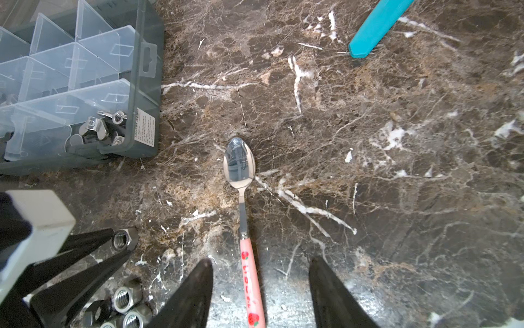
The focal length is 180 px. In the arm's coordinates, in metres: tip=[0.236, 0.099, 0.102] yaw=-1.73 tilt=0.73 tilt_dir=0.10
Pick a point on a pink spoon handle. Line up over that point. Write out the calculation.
Pink spoon handle: pixel (252, 288)
Where the gripper would land: (281, 239)
Error right in the picture ≈ -0.025 m
Error up in the picture ≈ -0.037 m
Picture right, in the arm's axes = (cos(yaw), sin(yaw)) = (cos(-1.73), sin(-1.73)) = (-0.159, -0.987)
Picture up, in the arm's axes = (-sin(yaw), cos(yaw)) = (0.987, -0.159)
Move = error right * picture right + error up * picture up = -0.025 * (-0.159, -0.987) + (-0.037) * (0.987, -0.159) = (-0.033, 0.031) m
Goal = tip + move = (0.236, 0.099) + (-0.033, 0.031) = (0.203, 0.130) m
Distance to move = sqrt((-0.033)^2 + 0.031^2) = 0.045 m
Lined up before the move (within 0.02 m)? 0.045 >= 0.02, so no
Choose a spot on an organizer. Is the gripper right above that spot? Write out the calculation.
Organizer: pixel (86, 66)
Where the gripper would land: (281, 239)
Error right in the picture ≈ -0.224 m
Error up in the picture ≈ 0.187 m
Picture right, in the arm's axes = (cos(yaw), sin(yaw)) = (cos(-1.73), sin(-1.73)) = (-0.159, -0.987)
Picture up, in the arm's axes = (-sin(yaw), cos(yaw)) = (0.987, -0.159)
Move = error right * picture right + error up * picture up = -0.224 * (-0.159, -0.987) + 0.187 * (0.987, -0.159) = (0.220, 0.191) m
Goal = tip + move = (0.236, 0.099) + (0.220, 0.191) = (0.456, 0.290) m
Distance to move = sqrt(0.220^2 + 0.191^2) = 0.291 m
Lined up (within 0.02 m)? 0.291 >= 0.02, so no
